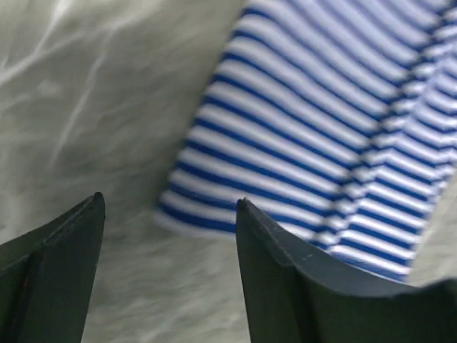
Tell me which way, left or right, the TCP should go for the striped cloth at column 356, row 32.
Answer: Right.
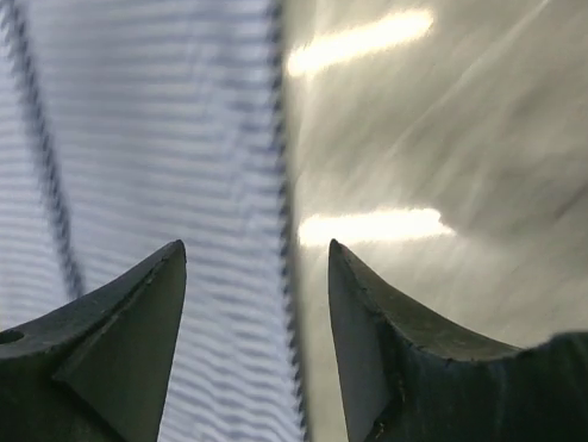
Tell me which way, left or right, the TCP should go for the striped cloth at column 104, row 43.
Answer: Left.
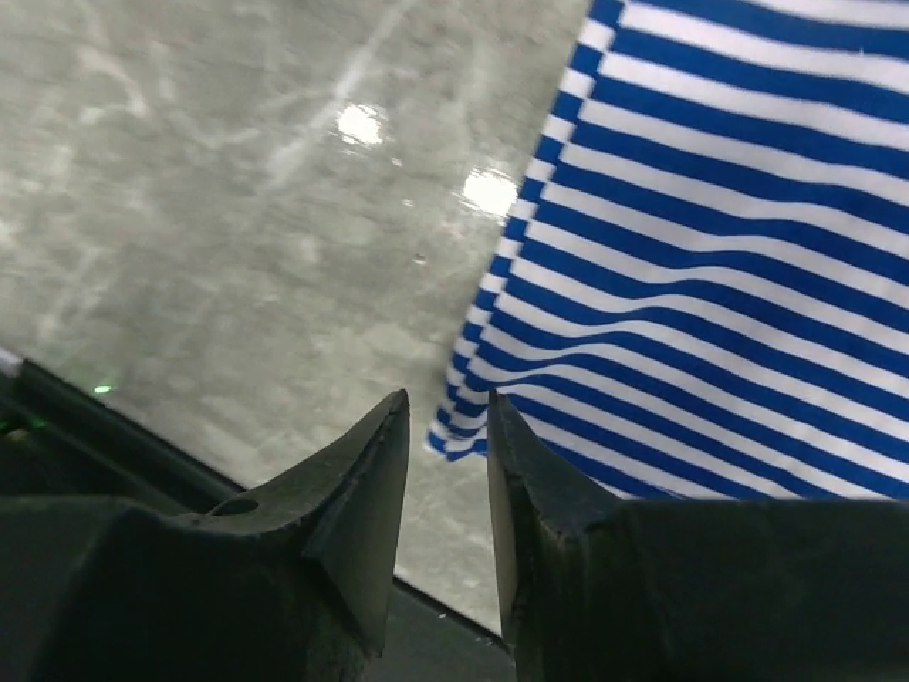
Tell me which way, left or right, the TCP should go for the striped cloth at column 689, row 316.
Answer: Right.
